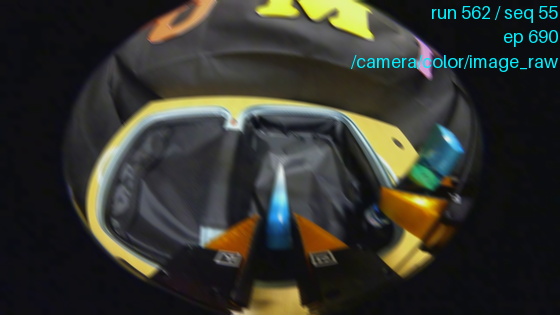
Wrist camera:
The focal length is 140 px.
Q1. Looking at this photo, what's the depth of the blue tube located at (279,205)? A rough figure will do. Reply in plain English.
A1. 151mm from the camera.

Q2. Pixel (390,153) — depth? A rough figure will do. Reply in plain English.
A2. About 308mm from the camera.

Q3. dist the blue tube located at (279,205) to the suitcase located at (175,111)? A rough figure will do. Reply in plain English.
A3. Best guess: 253mm.

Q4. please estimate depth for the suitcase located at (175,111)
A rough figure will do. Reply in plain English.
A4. Approximately 188mm.

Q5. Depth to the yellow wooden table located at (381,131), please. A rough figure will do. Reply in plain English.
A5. It's about 378mm away.

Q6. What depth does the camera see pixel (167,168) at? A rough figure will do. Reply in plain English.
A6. 159mm.

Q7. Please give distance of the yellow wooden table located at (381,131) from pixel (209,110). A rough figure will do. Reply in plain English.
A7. Around 507mm, point to point.

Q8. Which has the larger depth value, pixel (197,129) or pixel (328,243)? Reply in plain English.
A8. Pixel (197,129) is deeper.

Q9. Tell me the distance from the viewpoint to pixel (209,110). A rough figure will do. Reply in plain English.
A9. It's about 204mm away.

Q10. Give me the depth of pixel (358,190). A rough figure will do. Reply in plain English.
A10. Roughly 191mm from the viewpoint.

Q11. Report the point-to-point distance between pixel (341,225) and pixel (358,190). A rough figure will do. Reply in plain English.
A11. Somewhere around 68mm.

